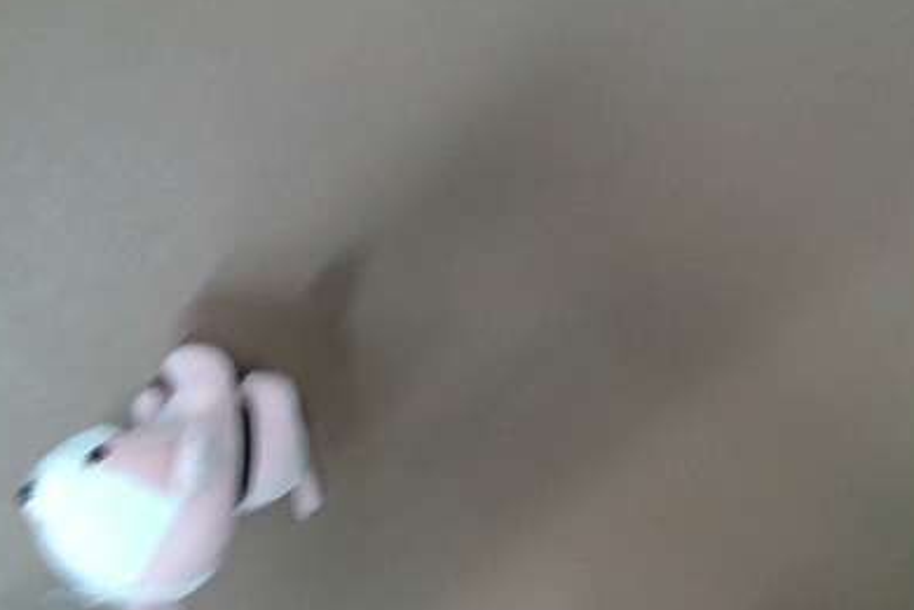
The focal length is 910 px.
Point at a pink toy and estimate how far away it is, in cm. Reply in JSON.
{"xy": [130, 510], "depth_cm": 49.9}
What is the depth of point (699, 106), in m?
0.537
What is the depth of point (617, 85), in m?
0.529
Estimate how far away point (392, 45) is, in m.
0.514
